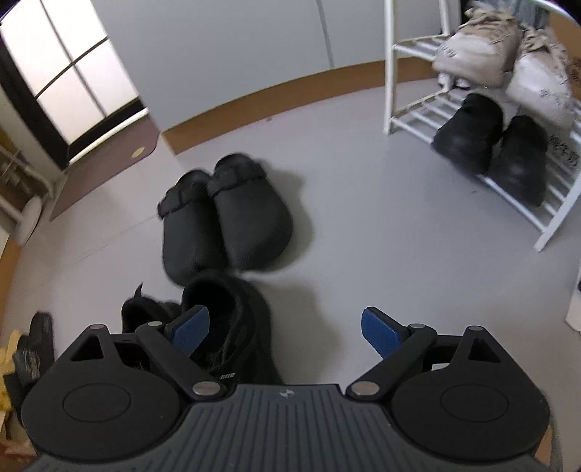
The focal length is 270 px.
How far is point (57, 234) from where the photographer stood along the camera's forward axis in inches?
27.75

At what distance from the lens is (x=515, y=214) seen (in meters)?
0.366

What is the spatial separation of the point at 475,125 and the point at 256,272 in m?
0.452

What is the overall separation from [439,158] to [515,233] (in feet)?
0.737

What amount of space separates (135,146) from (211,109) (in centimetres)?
43.9

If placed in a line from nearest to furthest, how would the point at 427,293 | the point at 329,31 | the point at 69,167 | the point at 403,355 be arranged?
the point at 403,355, the point at 427,293, the point at 329,31, the point at 69,167

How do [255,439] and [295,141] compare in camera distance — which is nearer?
[255,439]

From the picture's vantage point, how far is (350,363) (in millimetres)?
320

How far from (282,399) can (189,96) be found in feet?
2.332

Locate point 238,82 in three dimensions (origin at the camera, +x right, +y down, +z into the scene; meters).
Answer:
(-0.127, -0.415, 0.586)

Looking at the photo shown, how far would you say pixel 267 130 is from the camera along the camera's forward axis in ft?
2.179

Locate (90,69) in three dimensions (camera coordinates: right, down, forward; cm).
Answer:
(-85.0, -75.6, 72.5)

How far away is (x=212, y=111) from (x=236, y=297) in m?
0.552

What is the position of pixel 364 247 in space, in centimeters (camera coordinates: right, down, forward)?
(11.9, 0.3, 41.0)

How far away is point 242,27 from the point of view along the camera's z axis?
469 mm

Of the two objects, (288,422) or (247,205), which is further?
(247,205)

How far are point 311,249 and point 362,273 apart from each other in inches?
3.62

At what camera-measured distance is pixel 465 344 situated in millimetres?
71

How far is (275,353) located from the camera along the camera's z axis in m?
0.350

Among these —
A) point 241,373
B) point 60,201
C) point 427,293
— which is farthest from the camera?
point 60,201

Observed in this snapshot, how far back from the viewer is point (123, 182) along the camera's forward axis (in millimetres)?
723

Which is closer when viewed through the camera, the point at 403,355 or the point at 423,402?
the point at 423,402

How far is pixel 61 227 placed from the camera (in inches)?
28.45
